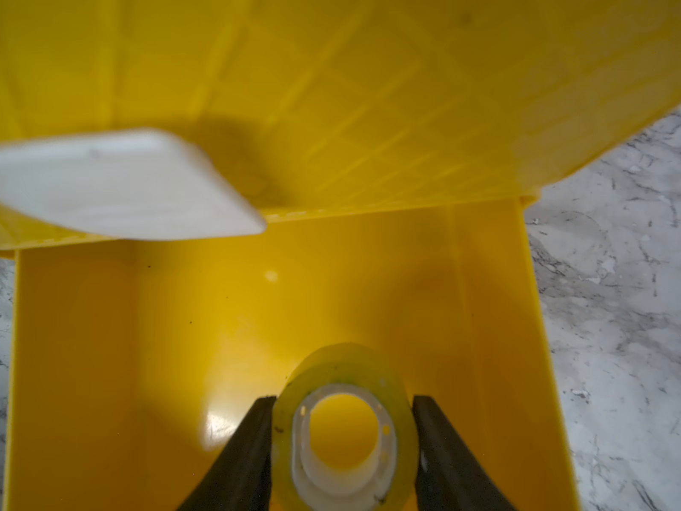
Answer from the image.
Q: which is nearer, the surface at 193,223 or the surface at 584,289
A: The surface at 193,223.
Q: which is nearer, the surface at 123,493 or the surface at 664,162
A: The surface at 123,493.
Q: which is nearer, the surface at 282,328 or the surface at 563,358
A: The surface at 282,328.
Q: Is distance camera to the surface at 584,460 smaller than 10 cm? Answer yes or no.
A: no
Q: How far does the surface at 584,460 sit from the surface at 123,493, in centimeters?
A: Around 27.8 cm, point to point.
